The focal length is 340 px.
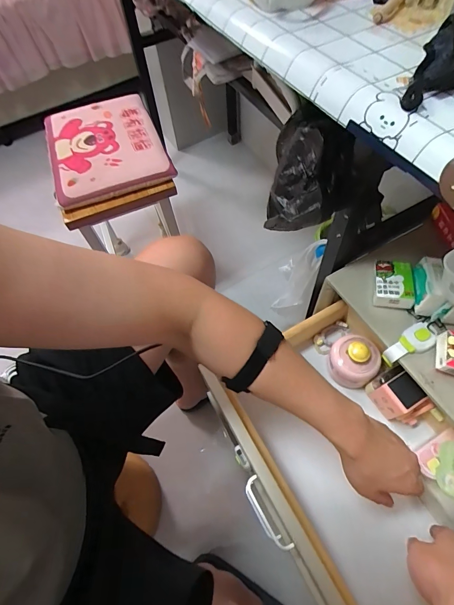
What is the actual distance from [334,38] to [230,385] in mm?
427

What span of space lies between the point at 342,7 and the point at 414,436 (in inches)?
25.05

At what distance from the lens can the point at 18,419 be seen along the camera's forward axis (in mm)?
299

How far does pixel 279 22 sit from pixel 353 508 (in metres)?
0.692

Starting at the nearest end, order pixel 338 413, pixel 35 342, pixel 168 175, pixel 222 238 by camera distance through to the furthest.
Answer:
pixel 35 342 < pixel 338 413 < pixel 168 175 < pixel 222 238

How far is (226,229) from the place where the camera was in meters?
1.299

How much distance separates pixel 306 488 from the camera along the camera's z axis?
1.793ft

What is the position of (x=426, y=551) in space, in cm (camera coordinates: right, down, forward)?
(21.3, 26.6, 35.9)

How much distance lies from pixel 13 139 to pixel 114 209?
1.387 meters

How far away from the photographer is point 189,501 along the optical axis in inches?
32.49

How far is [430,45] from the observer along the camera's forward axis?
33.2 centimetres

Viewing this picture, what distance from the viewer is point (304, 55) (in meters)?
0.383

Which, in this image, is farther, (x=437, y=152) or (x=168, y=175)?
(x=168, y=175)

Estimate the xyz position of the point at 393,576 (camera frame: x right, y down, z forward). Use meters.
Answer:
(0.229, 0.375, 0.460)

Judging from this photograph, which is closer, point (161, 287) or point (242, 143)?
point (161, 287)

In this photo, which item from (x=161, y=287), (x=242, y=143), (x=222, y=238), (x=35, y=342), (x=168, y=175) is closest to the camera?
(x=35, y=342)

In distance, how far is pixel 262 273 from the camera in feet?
3.686

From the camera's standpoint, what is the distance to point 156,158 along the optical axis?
70.4 centimetres

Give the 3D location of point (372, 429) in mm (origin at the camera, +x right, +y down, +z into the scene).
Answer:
(170, 148, 392)

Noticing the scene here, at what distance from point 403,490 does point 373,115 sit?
1.340 ft

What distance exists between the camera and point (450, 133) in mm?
294

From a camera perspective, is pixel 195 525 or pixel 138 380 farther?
pixel 195 525

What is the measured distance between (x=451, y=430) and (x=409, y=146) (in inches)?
16.31
